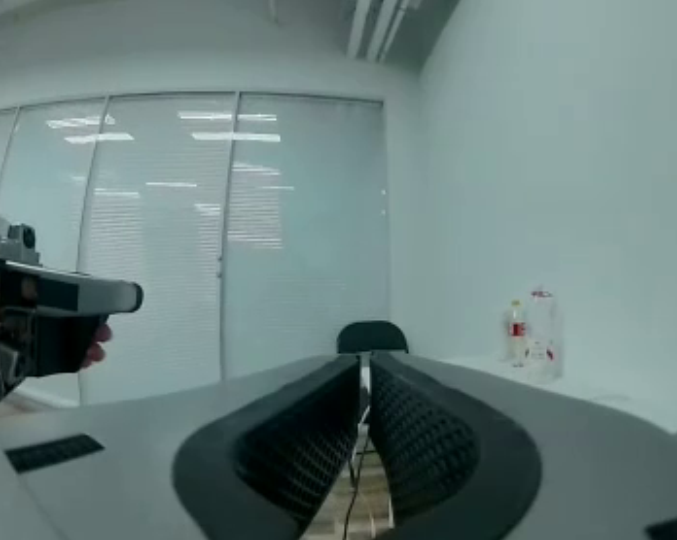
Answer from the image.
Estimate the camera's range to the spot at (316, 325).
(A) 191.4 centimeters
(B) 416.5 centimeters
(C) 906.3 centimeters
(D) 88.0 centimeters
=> A
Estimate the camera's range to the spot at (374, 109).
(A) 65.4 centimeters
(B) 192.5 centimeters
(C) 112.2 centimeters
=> B
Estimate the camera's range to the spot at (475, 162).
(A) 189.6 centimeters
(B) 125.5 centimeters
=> B
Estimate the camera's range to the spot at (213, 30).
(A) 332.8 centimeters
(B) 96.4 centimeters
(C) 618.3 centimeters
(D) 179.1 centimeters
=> D
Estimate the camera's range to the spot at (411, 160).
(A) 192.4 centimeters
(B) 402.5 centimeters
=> A
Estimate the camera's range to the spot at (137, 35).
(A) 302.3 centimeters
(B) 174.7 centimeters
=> B
